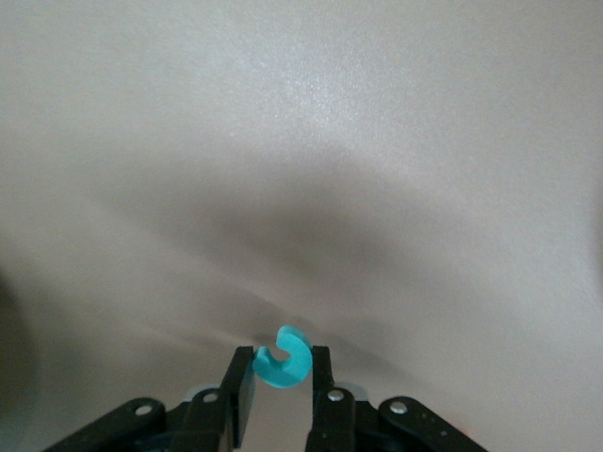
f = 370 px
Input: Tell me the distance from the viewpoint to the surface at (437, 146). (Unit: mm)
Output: Around 157 millimetres.
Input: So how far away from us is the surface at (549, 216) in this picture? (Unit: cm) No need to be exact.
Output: Around 16 centimetres.
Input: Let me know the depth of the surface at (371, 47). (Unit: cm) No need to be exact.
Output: Around 15 centimetres.
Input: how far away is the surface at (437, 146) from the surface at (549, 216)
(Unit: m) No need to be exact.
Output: Around 0.06 metres.
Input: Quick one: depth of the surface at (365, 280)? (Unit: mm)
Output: Around 170 millimetres.
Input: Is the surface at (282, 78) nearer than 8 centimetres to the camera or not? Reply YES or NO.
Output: NO.
